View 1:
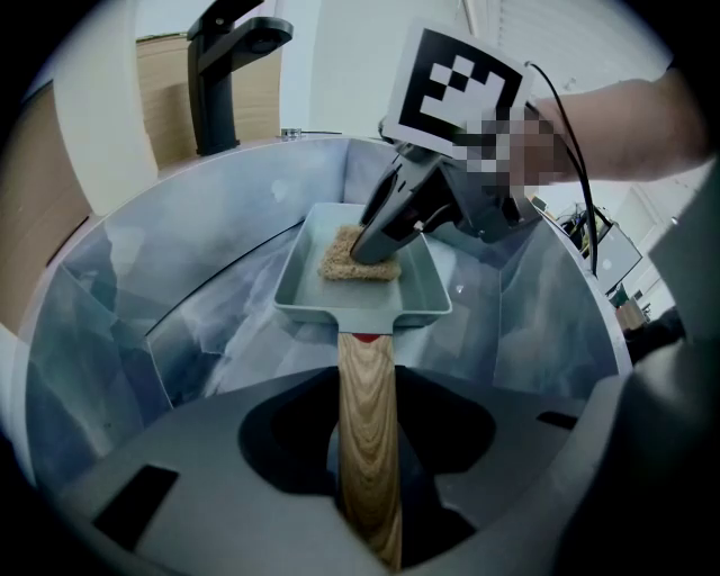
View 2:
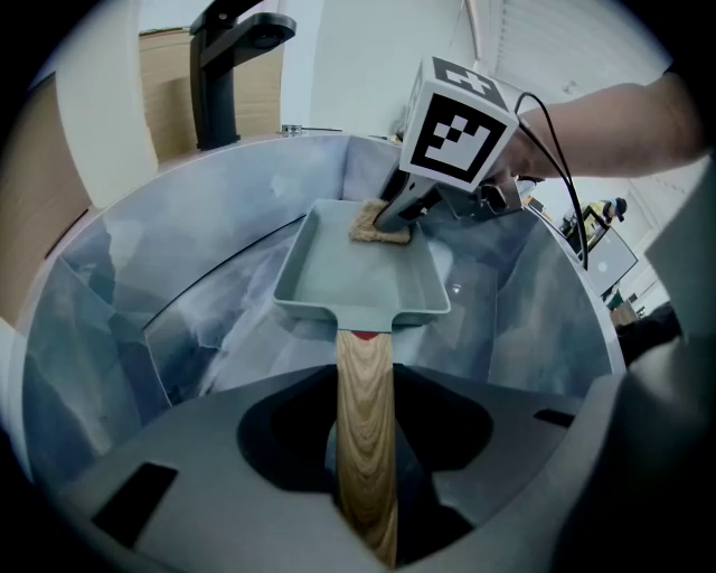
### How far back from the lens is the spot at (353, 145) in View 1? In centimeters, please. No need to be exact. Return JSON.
{"value_cm": 25}

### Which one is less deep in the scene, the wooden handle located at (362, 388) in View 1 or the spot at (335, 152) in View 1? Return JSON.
{"value": "wooden handle located at (362, 388) in View 1"}

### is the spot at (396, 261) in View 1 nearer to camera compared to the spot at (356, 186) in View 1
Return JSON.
{"value": true}

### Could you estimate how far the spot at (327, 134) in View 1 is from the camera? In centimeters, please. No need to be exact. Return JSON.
{"value_cm": 27}

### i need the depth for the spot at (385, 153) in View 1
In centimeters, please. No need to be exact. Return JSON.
{"value_cm": 24}

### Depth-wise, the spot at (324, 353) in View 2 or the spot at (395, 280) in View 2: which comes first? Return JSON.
{"value": "spot at (324, 353) in View 2"}

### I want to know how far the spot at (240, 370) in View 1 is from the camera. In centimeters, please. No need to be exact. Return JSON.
{"value_cm": 12}

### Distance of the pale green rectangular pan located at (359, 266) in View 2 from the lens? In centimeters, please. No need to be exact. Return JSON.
{"value_cm": 22}

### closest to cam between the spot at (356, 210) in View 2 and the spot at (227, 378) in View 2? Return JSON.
{"value": "spot at (227, 378) in View 2"}

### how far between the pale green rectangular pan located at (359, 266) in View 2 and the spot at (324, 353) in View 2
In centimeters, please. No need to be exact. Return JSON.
{"value_cm": 12}

